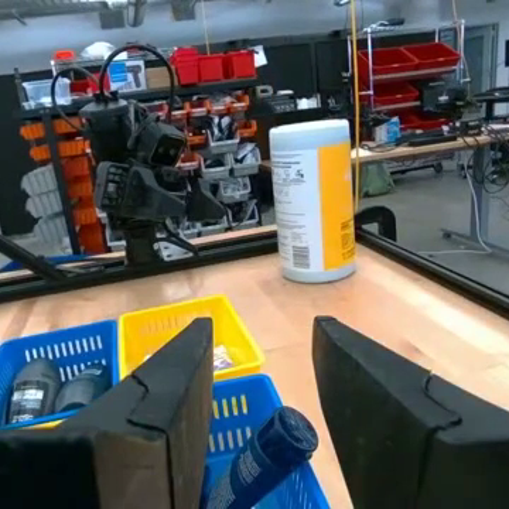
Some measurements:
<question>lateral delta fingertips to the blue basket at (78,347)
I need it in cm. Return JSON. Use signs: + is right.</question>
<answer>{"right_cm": -13.7}</answer>
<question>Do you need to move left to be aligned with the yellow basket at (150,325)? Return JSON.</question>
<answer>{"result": true}</answer>
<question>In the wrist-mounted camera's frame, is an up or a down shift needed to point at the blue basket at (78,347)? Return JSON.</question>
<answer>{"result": "down"}</answer>
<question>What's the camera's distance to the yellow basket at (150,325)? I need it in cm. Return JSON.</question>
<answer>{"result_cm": 45.0}</answer>
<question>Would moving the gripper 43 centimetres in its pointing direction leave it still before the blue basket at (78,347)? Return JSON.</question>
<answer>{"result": false}</answer>
